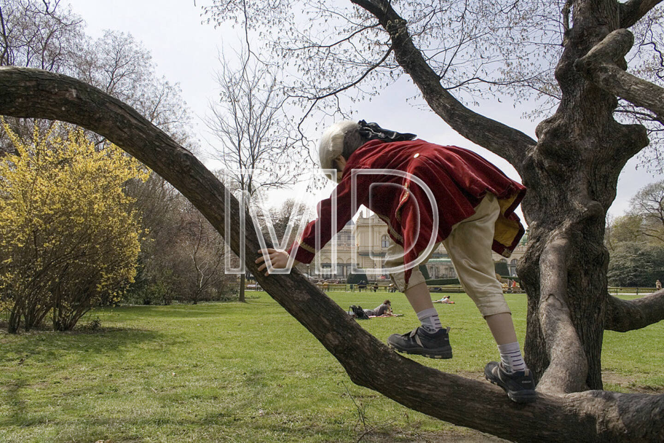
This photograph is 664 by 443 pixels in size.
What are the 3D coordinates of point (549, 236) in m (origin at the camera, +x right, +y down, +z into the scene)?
(1.88, 0.13, 4.13)

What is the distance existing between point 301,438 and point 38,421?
270cm

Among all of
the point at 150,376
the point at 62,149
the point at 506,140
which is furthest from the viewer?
the point at 62,149

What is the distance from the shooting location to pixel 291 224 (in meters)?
3.42

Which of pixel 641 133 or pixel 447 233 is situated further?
pixel 641 133

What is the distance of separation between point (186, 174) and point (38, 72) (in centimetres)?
82

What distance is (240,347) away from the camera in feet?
31.4

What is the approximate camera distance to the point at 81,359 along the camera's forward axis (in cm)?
800

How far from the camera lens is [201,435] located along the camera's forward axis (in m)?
4.52

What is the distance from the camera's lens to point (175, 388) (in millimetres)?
6281

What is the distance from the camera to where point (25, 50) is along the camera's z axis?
16938 mm

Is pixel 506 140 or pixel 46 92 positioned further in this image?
pixel 506 140

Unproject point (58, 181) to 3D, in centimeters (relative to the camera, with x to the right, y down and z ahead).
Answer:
(-605, -88, 1057)

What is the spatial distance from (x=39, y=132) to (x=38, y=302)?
29.1 feet

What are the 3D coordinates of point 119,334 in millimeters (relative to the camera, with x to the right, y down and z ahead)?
(-4853, 2593, 10922)

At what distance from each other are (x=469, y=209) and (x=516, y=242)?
56cm

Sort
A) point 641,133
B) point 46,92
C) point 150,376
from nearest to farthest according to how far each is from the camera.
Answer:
point 46,92
point 641,133
point 150,376

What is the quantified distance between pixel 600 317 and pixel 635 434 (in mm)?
1940

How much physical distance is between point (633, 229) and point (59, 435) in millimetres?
55960

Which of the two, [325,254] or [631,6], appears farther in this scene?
[325,254]

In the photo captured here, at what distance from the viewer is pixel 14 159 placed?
10.4m

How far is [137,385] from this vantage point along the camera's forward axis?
6.45 metres

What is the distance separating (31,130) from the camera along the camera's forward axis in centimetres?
1750
